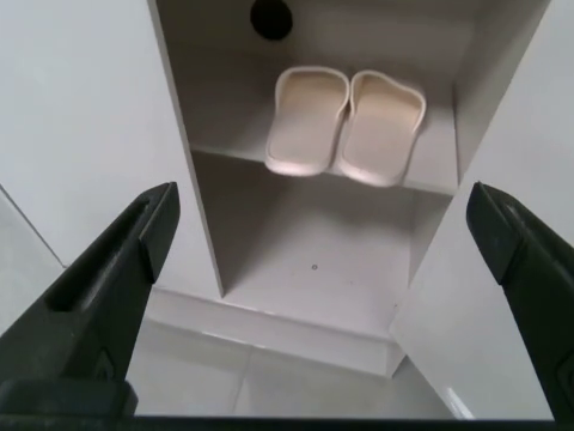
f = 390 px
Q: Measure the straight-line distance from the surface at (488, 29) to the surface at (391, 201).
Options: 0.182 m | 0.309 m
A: 0.309 m
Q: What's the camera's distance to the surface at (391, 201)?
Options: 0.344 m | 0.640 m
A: 0.640 m
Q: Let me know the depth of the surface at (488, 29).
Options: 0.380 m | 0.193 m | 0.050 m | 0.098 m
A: 0.380 m
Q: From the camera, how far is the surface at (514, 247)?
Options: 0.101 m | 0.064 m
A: 0.101 m
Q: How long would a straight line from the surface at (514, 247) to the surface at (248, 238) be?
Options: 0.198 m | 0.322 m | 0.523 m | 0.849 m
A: 0.523 m
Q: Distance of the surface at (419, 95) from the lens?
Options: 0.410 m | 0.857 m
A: 0.410 m
